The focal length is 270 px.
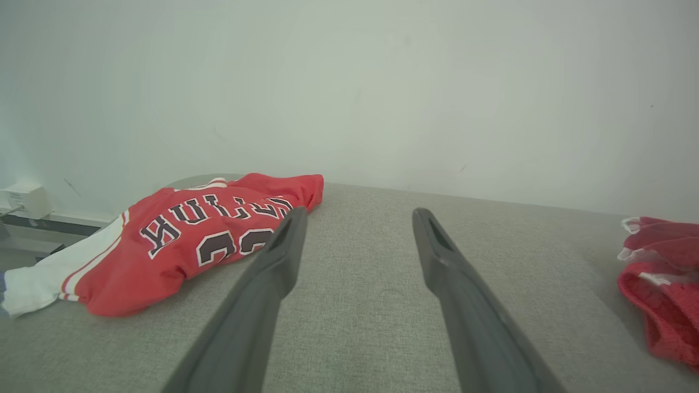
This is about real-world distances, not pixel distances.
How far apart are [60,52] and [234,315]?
86.4cm

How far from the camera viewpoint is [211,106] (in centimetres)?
59.5

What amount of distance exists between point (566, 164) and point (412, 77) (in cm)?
41.8

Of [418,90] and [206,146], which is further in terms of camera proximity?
[206,146]

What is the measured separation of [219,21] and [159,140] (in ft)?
1.044

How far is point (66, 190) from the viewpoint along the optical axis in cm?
71.5

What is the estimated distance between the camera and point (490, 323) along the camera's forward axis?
59mm

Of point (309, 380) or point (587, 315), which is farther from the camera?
point (587, 315)

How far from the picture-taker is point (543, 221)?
0.391 m

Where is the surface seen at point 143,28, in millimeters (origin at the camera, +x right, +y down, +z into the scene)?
(-426, -331, 535)

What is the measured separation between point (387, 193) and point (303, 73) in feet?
1.037

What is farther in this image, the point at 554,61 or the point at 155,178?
the point at 155,178

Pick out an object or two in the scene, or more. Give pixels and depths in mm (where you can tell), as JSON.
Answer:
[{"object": "garment", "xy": [661, 284]}, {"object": "jersey", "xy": [202, 234], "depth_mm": 232}]

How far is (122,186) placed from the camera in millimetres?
699

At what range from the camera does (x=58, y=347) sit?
0.611 ft

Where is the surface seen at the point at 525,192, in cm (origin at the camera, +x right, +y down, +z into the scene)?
(43.3, 1.4, 64.1)

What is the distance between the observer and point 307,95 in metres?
0.573

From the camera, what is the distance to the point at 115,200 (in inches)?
28.30
